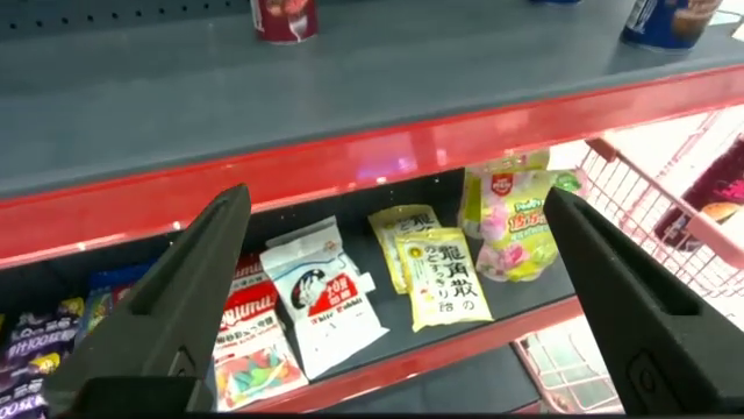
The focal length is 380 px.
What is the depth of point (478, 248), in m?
0.715
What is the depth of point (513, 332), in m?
0.655
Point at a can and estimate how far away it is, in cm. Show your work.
Position in the image: (291, 28)
Opposite edges: (254, 22), (316, 22)
Size in pixels = 316 − 254 = 62 px
Physical size ≈ 6.5 cm
Distance = focal length × physical size / size in pixels = 380 × 6.5 / 62 = 39.8 cm
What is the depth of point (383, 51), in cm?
37.8
